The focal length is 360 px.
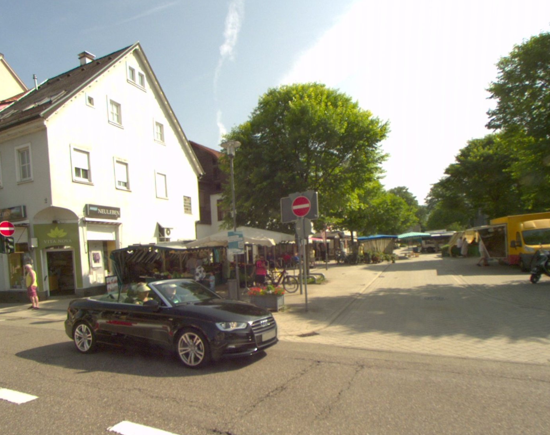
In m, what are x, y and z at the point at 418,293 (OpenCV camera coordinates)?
(5.70, 3.07, 14.50)

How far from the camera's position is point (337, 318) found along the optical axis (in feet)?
33.3

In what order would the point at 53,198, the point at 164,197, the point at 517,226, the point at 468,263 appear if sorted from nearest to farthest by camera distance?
the point at 53,198
the point at 517,226
the point at 164,197
the point at 468,263

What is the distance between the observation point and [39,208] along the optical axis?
14.7 m

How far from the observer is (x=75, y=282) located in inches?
617

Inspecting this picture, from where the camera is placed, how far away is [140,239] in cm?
1938

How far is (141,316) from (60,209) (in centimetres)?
1177

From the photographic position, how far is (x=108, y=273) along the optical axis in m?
17.7

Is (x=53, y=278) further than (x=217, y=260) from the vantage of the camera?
No

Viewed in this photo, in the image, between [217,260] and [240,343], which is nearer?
[240,343]

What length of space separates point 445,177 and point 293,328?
26.7 metres

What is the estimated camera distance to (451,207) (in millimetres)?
31074

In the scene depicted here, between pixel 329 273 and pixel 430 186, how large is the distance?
43.4 feet

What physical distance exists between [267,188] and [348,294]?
18.5 ft

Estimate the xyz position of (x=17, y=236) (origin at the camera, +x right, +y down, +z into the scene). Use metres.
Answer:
(-11.63, 0.84, 15.50)

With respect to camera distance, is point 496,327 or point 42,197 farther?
point 42,197

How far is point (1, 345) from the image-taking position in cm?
781

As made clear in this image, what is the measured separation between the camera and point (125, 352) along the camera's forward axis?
5.62 metres

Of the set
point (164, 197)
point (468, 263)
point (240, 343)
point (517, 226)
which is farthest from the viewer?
point (468, 263)

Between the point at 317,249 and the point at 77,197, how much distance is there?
27107 mm

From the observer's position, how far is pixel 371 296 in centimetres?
1435

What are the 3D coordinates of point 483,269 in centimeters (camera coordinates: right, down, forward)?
(1229, 321, 2202)

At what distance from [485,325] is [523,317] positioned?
1384mm
